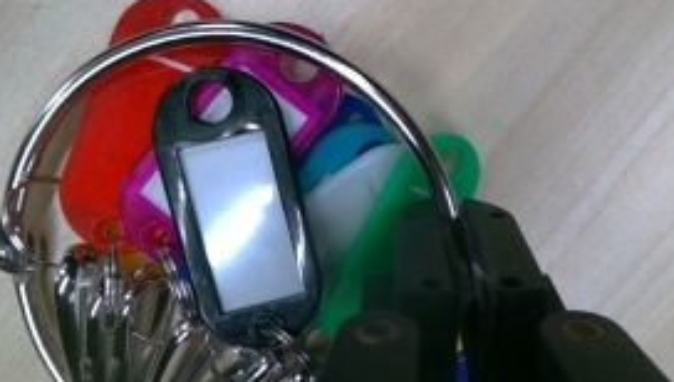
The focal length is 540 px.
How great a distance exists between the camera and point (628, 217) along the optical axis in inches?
4.49

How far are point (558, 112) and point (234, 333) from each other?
77 millimetres

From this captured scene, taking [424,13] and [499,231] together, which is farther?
[424,13]

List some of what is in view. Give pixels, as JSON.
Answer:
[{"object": "large metal key ring", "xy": [231, 35]}]

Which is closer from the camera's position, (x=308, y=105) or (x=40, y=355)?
(x=308, y=105)

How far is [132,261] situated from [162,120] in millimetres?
23

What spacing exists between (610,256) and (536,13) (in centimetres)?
5.6

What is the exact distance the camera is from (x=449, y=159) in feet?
0.319

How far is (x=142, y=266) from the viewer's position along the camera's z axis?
88mm

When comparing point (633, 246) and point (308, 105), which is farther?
point (633, 246)

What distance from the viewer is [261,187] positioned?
0.092 meters

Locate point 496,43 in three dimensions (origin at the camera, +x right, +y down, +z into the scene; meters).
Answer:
(0.032, -0.029, 0.106)

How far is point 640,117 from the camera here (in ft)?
0.359

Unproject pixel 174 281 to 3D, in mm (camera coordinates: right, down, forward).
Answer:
(-25, 14, 87)

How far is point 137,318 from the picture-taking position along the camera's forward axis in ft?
0.294

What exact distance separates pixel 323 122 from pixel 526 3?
0.047 meters

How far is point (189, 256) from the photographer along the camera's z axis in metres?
0.092

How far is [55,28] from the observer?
4.07 inches
